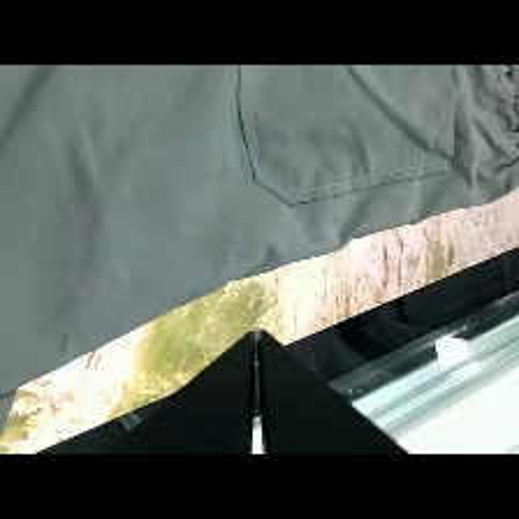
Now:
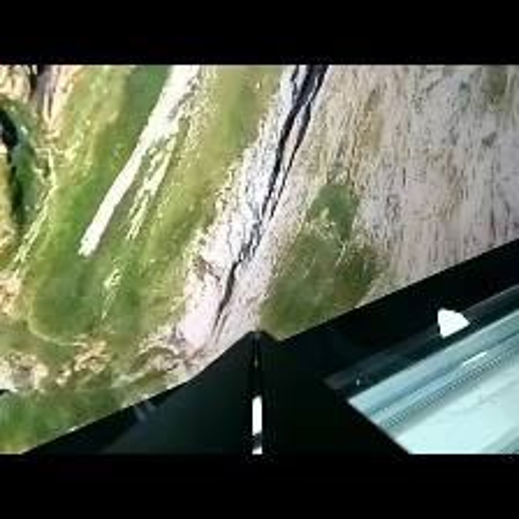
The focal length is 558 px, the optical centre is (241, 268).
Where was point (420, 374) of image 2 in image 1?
[414, 382]
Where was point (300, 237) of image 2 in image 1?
hidden
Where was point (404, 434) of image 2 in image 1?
[400, 442]
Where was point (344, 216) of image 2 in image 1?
moved
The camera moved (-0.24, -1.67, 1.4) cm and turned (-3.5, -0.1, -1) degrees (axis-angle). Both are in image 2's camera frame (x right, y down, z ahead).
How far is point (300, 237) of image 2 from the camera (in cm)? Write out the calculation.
In image 1: hidden, so can't triangulate
Depth ≈ 37.2 cm
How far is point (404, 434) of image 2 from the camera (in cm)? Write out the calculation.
In image 1: (400, 442)
Lens distortion: small
Without the rotation = (400, 442) rotated by (3.5, 0.1, 1) degrees = (396, 408)
Disparity in y = 408 - 434 = -26 px
Pixels from centre = 408 - 268 = 140 px
Depth = (focal length * move down - pixels from centre * move ahead) / disparity = (558 * (-1.67) - 140 * 1.4) / (-26) = (-931.86 - 196) / (-26) = -1127.86 / (-26) = 43.4 cm
